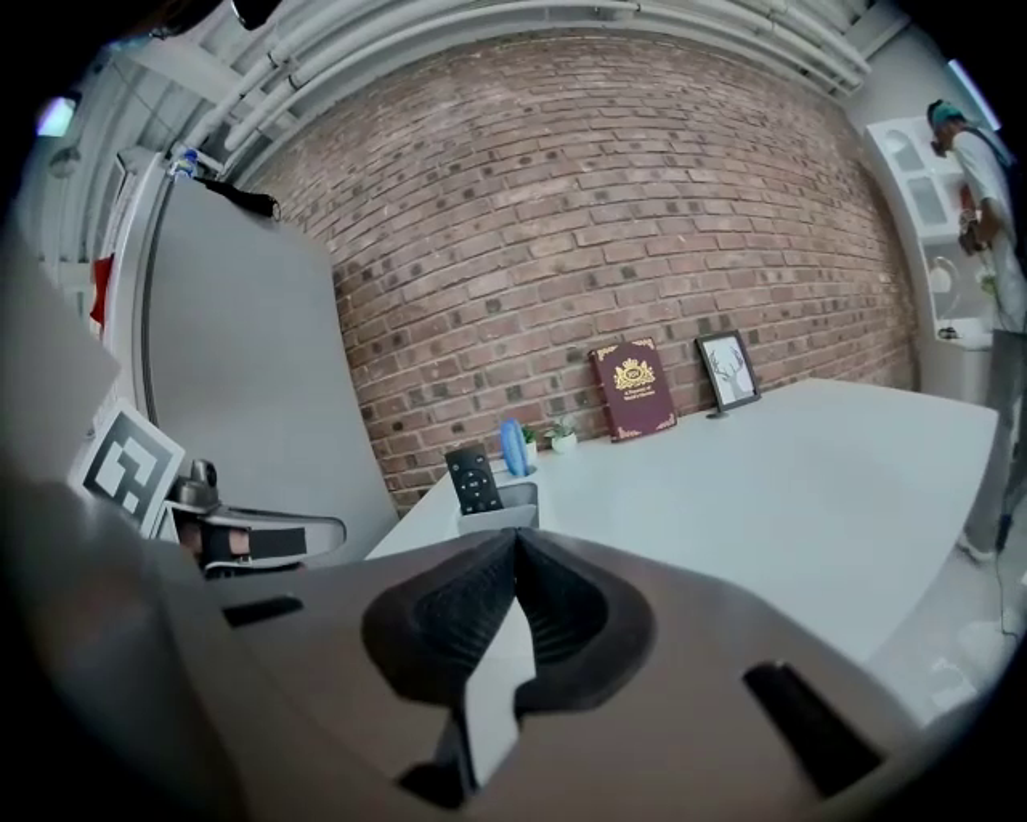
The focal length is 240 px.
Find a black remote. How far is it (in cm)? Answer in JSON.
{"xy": [470, 477], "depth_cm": 24.2}
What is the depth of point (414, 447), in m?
0.702
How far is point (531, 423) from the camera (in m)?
0.651
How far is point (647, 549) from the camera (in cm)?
22.9
